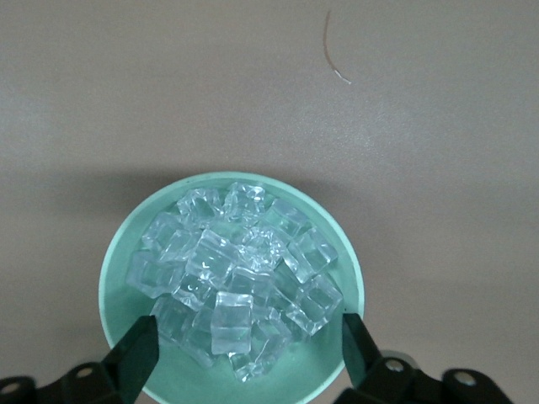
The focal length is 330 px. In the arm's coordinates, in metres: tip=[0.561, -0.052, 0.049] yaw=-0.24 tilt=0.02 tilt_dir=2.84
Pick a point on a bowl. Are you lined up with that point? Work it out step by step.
Bowl: pixel (307, 368)
Going straight down, the gripper lands at: (252, 304)
Offset right in the picture ≈ 0.030 m
Offset up in the picture ≈ -0.033 m
Picture right, in the arm's axes = (cos(yaw), sin(yaw)) = (cos(-0.24), sin(-0.24)) = (0.971, -0.238)
Picture up, in the arm's axes = (-sin(yaw), cos(yaw)) = (0.238, 0.971)
Move = offset right × picture right + offset up × picture up = 0.030 × (0.971, -0.238) + (-0.033) × (0.238, 0.971) = (0.021, -0.039) m
Target = tip + move = (0.561, -0.052) + (0.021, -0.039) = (0.582, -0.091) m
Distance to move = √(0.021² + (-0.039)²) = 0.044 m
Lined up (within 0.02 m)? 0.044 ≥ 0.02, so no
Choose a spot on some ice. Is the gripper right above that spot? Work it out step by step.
Ice: pixel (231, 319)
Going straight down, the gripper lands at: (252, 304)
Offset right in the picture ≈ -0.013 m
Offset up in the picture ≈ -0.009 m
Picture right, in the arm's axes = (cos(yaw), sin(yaw)) = (cos(-0.24), sin(-0.24)) = (0.971, -0.238)
Picture up, in the arm's axes = (-sin(yaw), cos(yaw)) = (0.238, 0.971)
Move = offset right × picture right + offset up × picture up = -0.013 × (0.971, -0.238) + (-0.009) × (0.238, 0.971) = (-0.015, -0.006) m
Target = tip + move = (0.561, -0.052) + (-0.015, -0.006) = (0.546, -0.058) m
Distance to move = √((-0.015)² + (-0.006)²) = 0.016 m
Lined up (within 0.02 m)? 0.016 < 0.02, so yes
